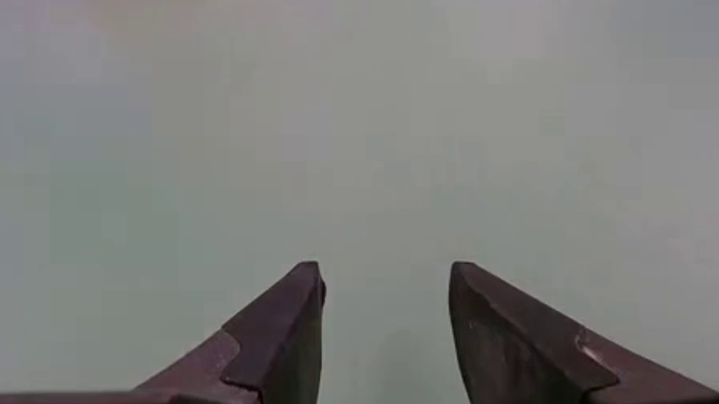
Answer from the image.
Q1. From the viewpoint of this shot, is the surface at (494, 94) under 120 mm away?
A1. No.

Q2. How much distance lies between the surface at (494, 94) and the surface at (684, 240), point to point in millimeters? Leave out the unit.
A2. 84

Q3. What's the depth to the surface at (436, 100) in millimeters? Leave out the unit.
A3. 210

